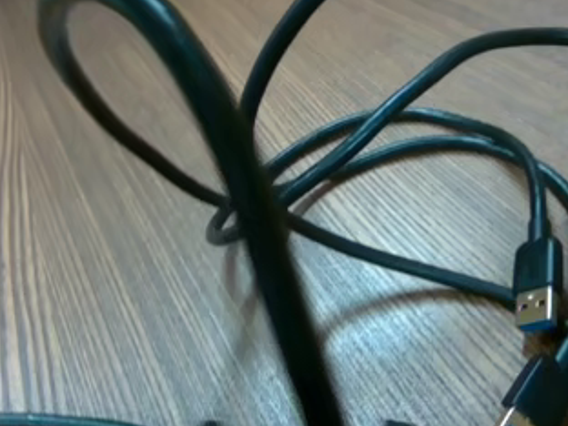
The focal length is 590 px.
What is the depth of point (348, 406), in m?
0.187
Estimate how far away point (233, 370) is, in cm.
20.6
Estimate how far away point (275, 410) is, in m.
0.191
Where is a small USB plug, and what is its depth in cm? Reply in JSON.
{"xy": [537, 286], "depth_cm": 18.3}
